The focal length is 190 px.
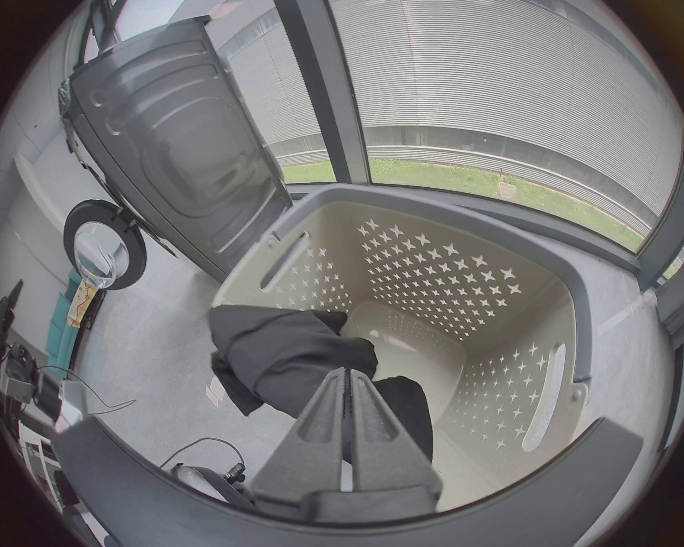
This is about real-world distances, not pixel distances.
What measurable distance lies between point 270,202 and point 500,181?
82.5 cm

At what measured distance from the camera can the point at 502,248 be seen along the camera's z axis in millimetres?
173

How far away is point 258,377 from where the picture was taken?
0.152 metres

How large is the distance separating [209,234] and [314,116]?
598 mm

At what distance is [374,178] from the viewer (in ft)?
2.476

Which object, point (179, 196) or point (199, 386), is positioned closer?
point (179, 196)

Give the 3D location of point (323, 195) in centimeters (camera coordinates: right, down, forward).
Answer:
(-2.9, -11.9, 27.0)

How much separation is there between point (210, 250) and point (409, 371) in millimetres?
596

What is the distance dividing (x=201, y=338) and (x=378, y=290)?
0.723 m

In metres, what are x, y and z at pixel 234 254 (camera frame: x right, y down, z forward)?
(-0.317, -0.055, 0.498)

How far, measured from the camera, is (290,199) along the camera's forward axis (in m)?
0.653

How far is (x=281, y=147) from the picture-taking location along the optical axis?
79.0 cm

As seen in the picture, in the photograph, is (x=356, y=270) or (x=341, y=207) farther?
(x=356, y=270)

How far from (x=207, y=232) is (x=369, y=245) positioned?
1.334ft

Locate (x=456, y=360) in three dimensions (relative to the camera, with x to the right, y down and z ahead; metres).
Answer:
(0.278, 0.214, 0.382)

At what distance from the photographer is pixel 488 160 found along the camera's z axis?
47.4cm

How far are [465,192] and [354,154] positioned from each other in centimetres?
45.8

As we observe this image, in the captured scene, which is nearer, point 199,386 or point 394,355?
point 394,355

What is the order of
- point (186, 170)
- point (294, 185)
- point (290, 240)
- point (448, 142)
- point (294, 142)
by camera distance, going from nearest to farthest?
point (290, 240) < point (186, 170) < point (448, 142) < point (294, 142) < point (294, 185)

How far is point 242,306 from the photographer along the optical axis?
0.217 m

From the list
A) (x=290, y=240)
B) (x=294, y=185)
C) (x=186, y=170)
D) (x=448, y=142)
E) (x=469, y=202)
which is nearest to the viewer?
(x=290, y=240)

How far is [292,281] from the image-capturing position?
305 mm

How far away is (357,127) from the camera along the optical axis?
1.847 feet
